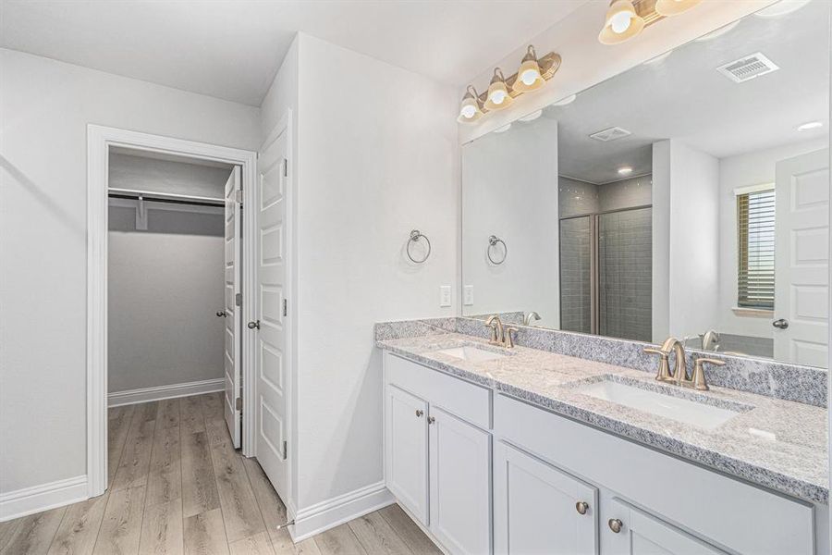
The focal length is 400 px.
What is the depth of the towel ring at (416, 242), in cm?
226.8
